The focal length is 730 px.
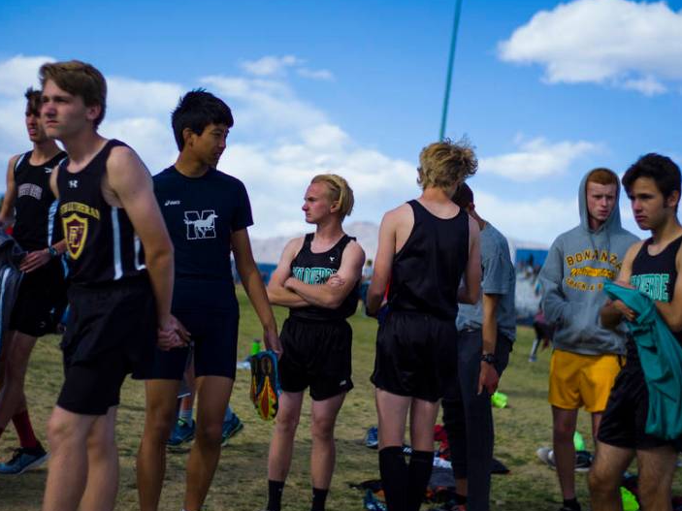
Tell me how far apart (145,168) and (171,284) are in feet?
1.64

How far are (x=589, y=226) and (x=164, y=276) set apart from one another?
3112 mm

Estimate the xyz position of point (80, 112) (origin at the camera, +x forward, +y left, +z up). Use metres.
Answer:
(3.04, 1.07, 0.59)

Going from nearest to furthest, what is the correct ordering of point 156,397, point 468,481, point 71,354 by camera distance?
1. point 71,354
2. point 156,397
3. point 468,481

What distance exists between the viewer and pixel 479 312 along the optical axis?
4979mm

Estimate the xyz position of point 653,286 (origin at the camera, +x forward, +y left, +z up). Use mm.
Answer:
(3529, -1529, -152)

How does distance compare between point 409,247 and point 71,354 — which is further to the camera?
point 409,247

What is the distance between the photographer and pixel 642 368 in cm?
341

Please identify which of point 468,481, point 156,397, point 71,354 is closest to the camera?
point 71,354

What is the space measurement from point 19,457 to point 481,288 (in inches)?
129

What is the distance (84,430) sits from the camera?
2.94 m

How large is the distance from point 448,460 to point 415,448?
213 centimetres

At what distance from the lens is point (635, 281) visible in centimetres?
362

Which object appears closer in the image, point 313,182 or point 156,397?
point 156,397

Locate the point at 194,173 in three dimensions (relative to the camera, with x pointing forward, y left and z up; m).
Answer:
(3.92, 0.78, 0.44)

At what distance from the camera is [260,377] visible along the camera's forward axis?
4399 millimetres

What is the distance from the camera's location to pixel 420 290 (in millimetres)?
4042

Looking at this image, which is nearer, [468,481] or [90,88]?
[90,88]

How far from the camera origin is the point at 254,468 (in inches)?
223

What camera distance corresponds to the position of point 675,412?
3.26 metres

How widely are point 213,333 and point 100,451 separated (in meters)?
0.93

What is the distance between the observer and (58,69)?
3030 mm

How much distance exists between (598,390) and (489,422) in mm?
759
